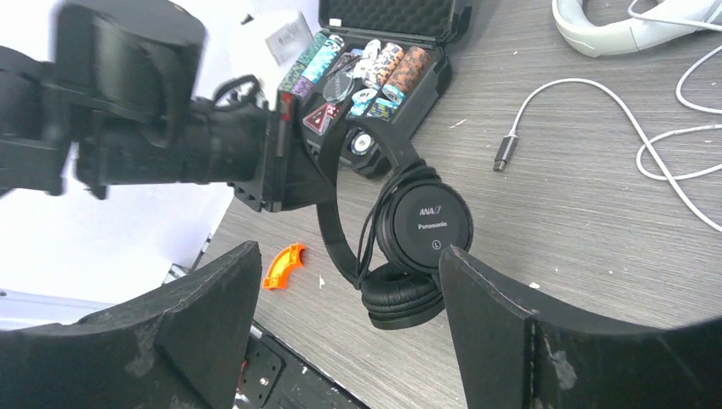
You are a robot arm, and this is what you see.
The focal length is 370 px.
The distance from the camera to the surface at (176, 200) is 75.5 cm.
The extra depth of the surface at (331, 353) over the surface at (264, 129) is 18.0 cm.
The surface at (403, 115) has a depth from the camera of 50.8 cm.
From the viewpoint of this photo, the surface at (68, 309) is 65.0 cm away.
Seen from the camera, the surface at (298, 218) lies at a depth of 61.5 cm.
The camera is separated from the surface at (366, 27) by 63.8 cm.
